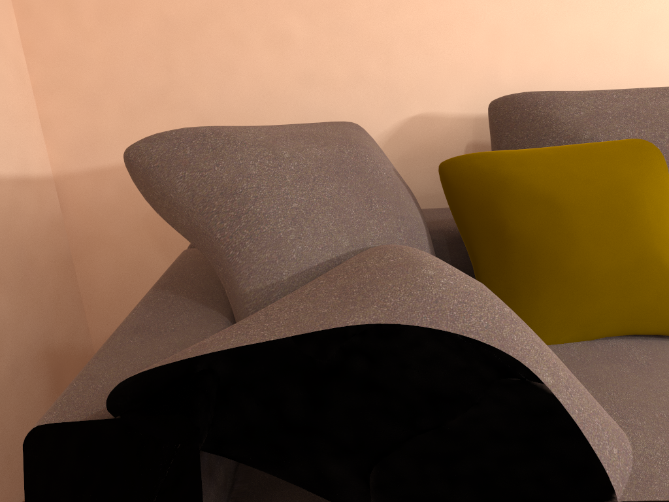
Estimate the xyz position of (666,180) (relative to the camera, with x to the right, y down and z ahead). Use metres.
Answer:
(0.81, -0.17, 1.42)

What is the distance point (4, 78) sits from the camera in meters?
1.81

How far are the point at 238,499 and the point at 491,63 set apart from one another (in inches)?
59.6

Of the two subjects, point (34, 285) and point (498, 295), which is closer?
point (498, 295)

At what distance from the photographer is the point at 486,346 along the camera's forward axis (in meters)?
1.23

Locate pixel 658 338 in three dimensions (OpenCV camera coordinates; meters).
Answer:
(0.77, 0.21, 1.38)

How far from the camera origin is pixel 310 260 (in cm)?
115

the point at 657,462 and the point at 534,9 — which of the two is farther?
the point at 534,9

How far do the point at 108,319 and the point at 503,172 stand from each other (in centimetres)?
161

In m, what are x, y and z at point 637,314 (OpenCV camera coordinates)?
(0.69, 0.15, 1.32)

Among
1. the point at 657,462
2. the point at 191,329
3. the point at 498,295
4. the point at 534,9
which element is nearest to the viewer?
the point at 657,462

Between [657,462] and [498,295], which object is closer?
[657,462]

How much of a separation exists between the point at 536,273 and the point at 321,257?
52 centimetres

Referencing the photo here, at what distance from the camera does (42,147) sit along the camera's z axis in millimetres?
2007

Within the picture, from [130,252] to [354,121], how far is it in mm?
955

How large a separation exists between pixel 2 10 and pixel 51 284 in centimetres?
89

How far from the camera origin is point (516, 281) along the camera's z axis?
135cm

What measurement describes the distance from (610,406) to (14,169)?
179 cm

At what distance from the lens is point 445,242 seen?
1.60m

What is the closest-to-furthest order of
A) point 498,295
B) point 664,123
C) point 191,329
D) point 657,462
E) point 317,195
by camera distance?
point 657,462
point 191,329
point 317,195
point 498,295
point 664,123

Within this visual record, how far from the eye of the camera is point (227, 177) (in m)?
1.17

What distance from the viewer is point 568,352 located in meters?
1.29

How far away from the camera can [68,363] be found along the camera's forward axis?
210 cm
